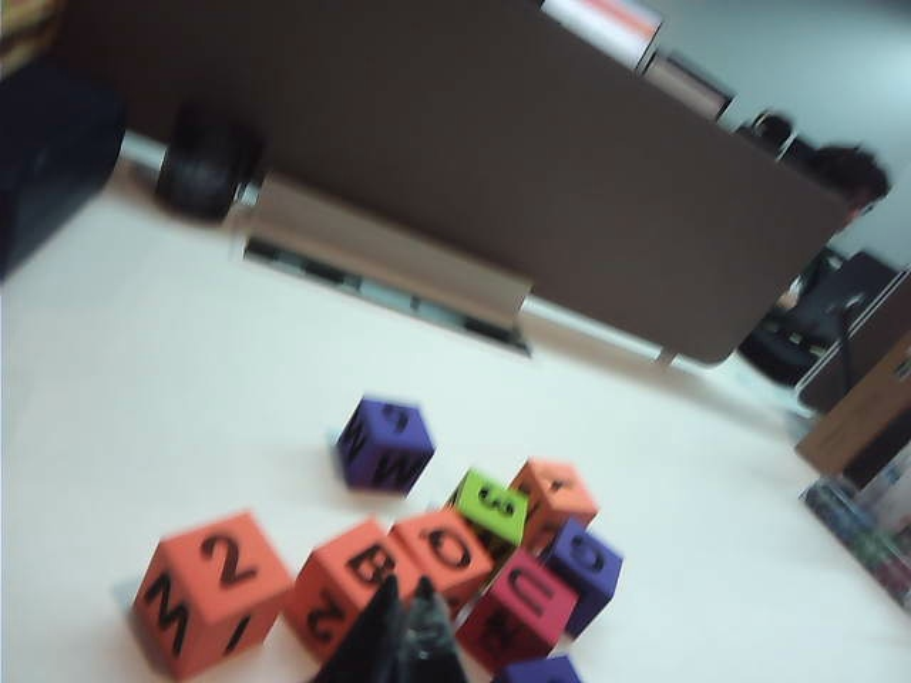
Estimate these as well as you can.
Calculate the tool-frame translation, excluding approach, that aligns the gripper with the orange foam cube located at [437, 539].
left by 0.012 metres, down by 0.229 metres
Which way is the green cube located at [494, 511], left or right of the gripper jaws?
right
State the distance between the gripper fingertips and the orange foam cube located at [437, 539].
roughly 0.327 metres
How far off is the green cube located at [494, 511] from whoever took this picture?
roughly 0.461 metres
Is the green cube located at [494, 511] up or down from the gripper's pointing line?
down
